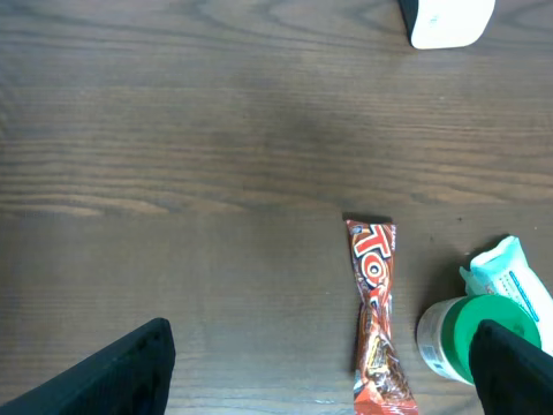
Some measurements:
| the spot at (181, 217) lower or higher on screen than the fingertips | higher |
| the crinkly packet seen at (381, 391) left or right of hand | right |
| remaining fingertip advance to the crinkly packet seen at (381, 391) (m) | 0.130 |
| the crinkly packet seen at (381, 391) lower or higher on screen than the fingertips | lower |
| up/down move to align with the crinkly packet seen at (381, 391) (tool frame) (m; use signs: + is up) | -0.187 |
